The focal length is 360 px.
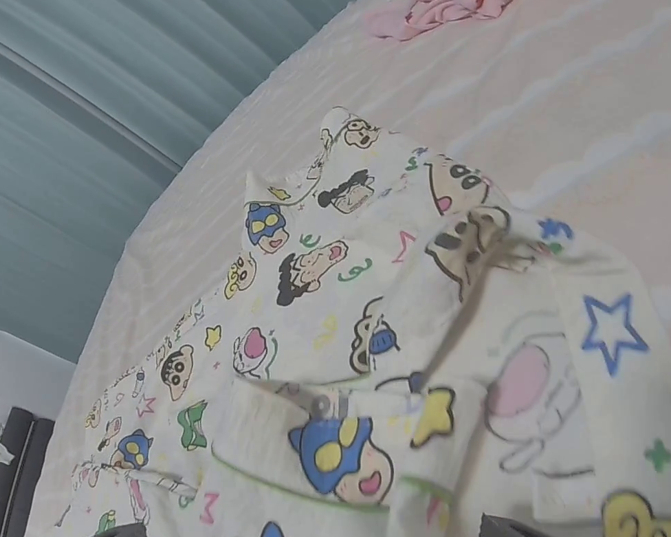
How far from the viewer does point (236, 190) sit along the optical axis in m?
0.538

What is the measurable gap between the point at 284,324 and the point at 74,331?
7.477ft

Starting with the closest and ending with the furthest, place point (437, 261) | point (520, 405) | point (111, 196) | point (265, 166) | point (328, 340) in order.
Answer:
point (520, 405), point (437, 261), point (328, 340), point (265, 166), point (111, 196)

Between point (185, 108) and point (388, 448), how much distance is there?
4.900ft

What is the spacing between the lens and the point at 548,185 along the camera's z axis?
0.160 m

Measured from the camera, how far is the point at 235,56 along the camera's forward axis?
1.227 meters

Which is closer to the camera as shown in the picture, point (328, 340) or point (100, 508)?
point (328, 340)

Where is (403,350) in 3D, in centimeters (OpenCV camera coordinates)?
(2.9, 3.3, 14.5)

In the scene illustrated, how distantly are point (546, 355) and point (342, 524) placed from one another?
102 millimetres

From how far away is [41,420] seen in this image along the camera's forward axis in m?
1.607

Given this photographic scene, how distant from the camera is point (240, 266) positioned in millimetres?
314

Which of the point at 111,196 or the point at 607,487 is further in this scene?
the point at 111,196

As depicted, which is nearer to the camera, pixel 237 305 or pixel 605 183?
pixel 605 183

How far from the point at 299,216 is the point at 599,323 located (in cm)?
23.7

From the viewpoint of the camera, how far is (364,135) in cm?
30.1

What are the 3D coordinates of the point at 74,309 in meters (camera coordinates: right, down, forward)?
(-1.515, 0.177, 1.759)

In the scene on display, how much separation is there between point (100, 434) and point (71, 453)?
191 mm

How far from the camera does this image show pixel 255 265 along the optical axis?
0.303 metres

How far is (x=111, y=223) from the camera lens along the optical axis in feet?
4.977

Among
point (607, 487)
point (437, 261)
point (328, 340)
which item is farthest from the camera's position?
point (328, 340)

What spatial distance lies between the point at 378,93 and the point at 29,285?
6.961ft

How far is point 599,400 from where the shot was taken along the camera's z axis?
95mm

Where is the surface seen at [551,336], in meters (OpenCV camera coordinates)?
(0.080, 0.022, 0.119)
